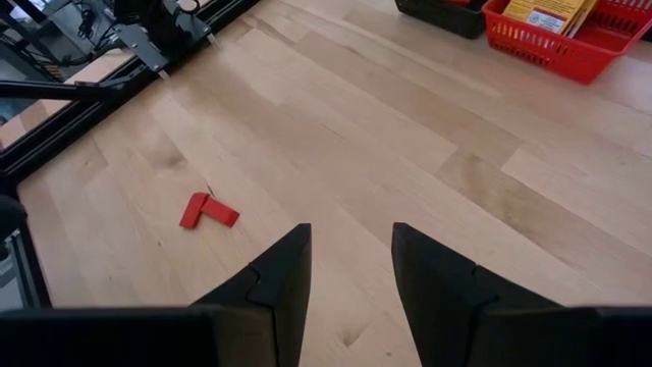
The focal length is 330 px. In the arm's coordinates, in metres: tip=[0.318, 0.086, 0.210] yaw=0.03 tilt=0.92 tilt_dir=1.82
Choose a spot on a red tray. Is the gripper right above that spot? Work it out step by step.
Red tray: at (578, 56)
Going straight down, the gripper lands at: (405, 324)
Gap right in the image: about 0.214 m
Gap up in the image: about 0.256 m
Image right, in the arm's axes = (cos(yaw), sin(yaw)) = (cos(0.03), sin(0.03)) = (1.000, 0.030)
Image up, in the arm's axes = (-sin(yaw), cos(yaw)) = (-0.030, 1.000)
Move = gap right * image right + gap up * image up = 0.214 * (1.000, 0.030) + 0.256 * (-0.030, 1.000) = (0.206, 0.262) m
New position = tip + move = (0.318, 0.086) + (0.206, 0.262) = (0.524, 0.348) m
Length of the move = sqrt(0.206^2 + 0.262^2) = 0.333 m
Lined up (within 0.02 m)? 0.333 >= 0.02, so no
